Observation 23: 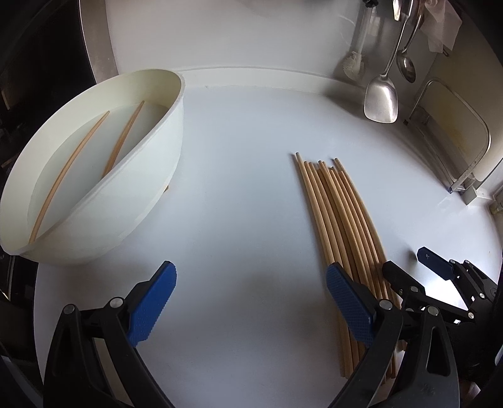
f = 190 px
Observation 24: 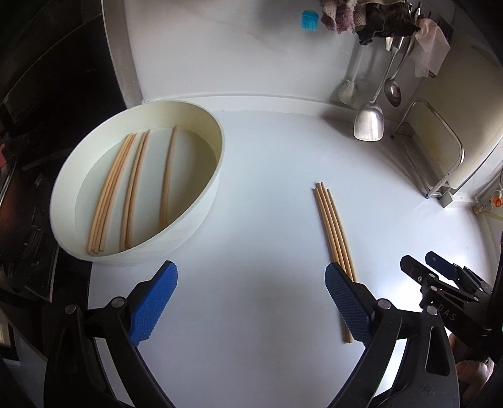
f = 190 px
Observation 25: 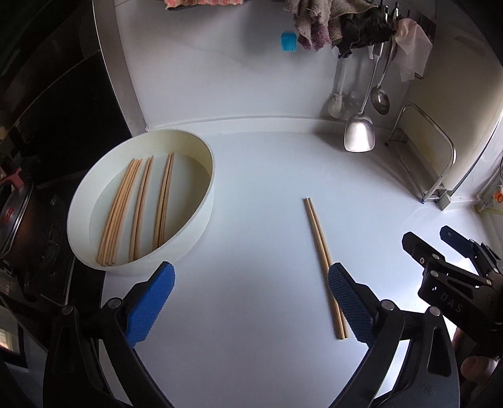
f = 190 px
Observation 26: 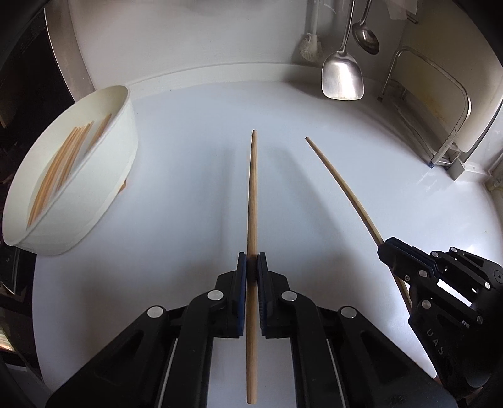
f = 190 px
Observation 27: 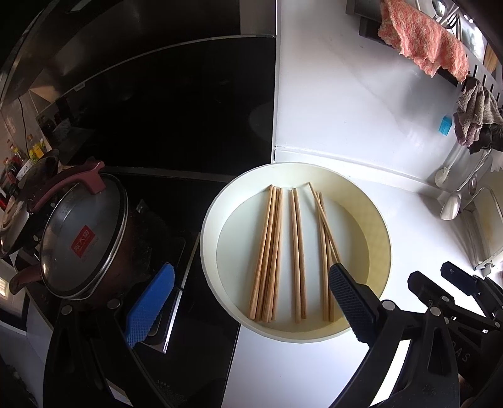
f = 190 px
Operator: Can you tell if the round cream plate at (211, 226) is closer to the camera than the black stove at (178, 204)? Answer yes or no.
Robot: Yes
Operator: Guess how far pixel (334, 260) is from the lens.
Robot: Maybe 28.0 cm.
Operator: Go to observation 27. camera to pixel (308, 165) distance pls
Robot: Around 32.5 cm.
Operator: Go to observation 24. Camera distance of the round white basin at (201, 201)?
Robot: Roughly 18.5 cm.
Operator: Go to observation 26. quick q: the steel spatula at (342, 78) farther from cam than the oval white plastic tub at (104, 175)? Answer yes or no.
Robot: Yes
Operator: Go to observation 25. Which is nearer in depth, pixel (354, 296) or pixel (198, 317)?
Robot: Pixel (354, 296).
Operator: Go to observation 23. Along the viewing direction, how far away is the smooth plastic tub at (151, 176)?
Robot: Somewhere near 13.0 cm.
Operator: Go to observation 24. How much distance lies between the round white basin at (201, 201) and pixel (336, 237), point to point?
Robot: Straight line: 18.7 cm.
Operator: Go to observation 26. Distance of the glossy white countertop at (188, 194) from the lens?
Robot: It's roughly 19.2 cm from the lens.
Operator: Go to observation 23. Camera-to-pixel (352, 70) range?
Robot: It's roughly 26.3 cm from the lens.
